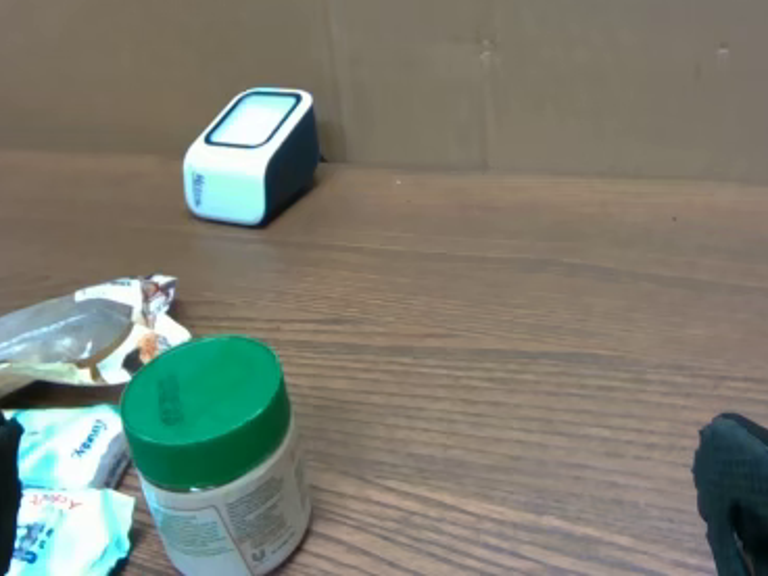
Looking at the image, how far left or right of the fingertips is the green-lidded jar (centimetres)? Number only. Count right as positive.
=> -6.6
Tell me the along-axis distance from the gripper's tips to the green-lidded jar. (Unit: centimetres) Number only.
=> 13.4
